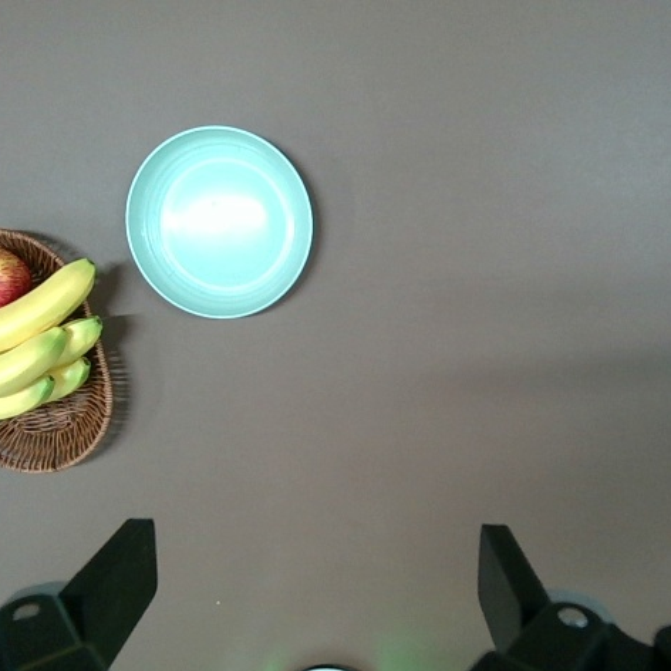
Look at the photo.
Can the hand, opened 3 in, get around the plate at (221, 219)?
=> No
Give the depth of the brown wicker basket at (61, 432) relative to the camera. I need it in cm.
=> 64.7 cm
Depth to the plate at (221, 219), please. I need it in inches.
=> 23.3 in
